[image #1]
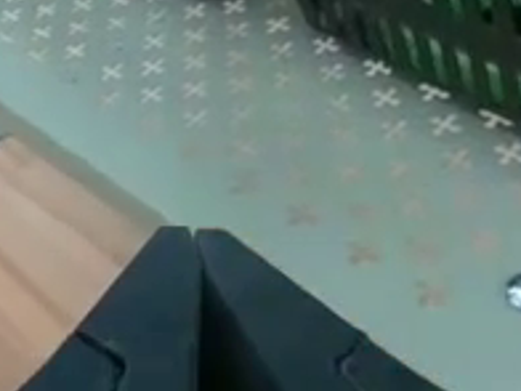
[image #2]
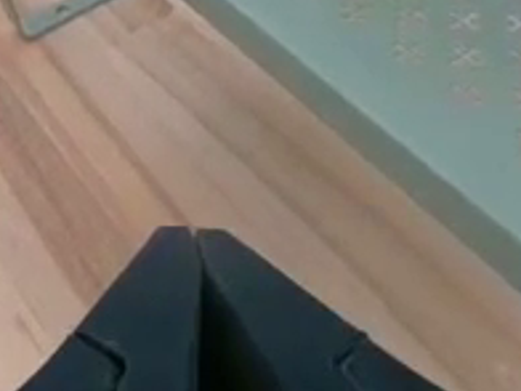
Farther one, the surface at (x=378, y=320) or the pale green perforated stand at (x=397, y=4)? Given the surface at (x=378, y=320) and the pale green perforated stand at (x=397, y=4), the farther one from the lens is the surface at (x=378, y=320).
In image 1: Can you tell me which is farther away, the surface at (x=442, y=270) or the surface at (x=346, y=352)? Of the pair the surface at (x=442, y=270) and the surface at (x=346, y=352), the one farther out is the surface at (x=442, y=270).
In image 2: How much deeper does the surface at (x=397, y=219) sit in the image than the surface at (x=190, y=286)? The additional distance from the camera to the surface at (x=397, y=219), beyond the surface at (x=190, y=286), is 25.9cm.
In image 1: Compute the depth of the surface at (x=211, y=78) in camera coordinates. The photo places the surface at (x=211, y=78) at a depth of 22.2cm.
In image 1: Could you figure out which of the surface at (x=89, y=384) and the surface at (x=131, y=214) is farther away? Checking the surface at (x=89, y=384) against the surface at (x=131, y=214), the farther from the camera turns out to be the surface at (x=131, y=214).
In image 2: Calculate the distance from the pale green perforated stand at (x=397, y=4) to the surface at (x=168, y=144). Going straight from the pale green perforated stand at (x=397, y=4) to the surface at (x=168, y=144) covers 19.2cm.
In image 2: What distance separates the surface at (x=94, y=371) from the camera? The depth of the surface at (x=94, y=371) is 6.8cm.
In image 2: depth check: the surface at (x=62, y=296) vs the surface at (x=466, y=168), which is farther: Of the surface at (x=62, y=296) and the surface at (x=466, y=168), the one sitting further away is the surface at (x=62, y=296).
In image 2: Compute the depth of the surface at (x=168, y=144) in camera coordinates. The surface at (x=168, y=144) has a depth from the camera of 37.4cm.
